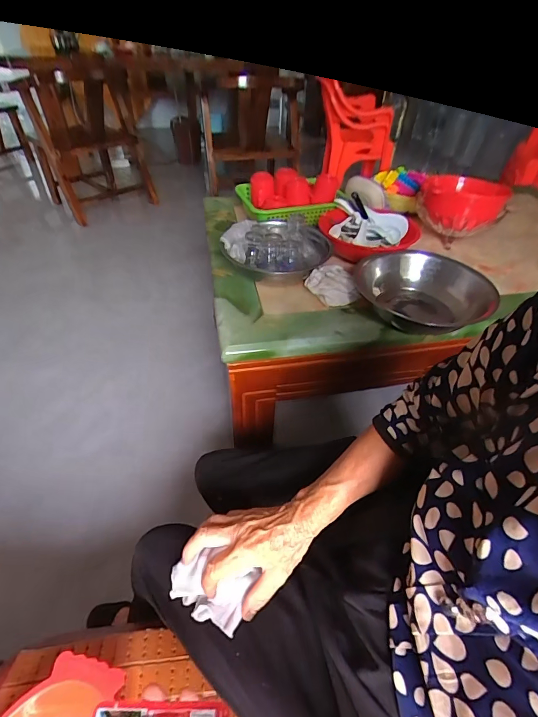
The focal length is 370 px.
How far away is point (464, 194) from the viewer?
100.3 centimetres

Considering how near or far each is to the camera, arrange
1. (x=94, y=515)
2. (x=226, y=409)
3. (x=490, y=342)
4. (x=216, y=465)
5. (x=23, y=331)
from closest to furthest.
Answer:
(x=490, y=342) → (x=216, y=465) → (x=94, y=515) → (x=226, y=409) → (x=23, y=331)

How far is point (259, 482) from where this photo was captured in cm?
51.0

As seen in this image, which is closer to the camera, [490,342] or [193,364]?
[490,342]

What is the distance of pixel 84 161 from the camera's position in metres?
2.228

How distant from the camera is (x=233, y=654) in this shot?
37.0cm

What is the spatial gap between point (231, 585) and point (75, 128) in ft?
8.495

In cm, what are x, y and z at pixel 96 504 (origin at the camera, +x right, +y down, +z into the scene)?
(-44.9, 37.9, 95.2)

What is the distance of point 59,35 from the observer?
1999 millimetres

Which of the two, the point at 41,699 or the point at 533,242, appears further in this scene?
the point at 533,242

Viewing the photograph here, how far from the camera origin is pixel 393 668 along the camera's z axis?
28.2 cm

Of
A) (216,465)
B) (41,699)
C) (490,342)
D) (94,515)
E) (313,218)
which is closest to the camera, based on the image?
(490,342)

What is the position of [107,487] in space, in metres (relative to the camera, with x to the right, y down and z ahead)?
(-0.428, 0.341, 0.967)

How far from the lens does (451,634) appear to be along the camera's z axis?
0.248m

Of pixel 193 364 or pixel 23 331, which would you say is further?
pixel 23 331

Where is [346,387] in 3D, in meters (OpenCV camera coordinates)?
(0.180, 0.068, 0.847)

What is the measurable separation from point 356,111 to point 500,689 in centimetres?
286.0

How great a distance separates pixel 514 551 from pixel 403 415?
19.2 centimetres

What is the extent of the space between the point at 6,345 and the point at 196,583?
1.383 metres

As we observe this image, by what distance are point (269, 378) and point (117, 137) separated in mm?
2193

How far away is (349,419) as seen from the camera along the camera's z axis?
1.103 m

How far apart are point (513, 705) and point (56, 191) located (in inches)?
100.97

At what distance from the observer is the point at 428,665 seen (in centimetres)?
25.2
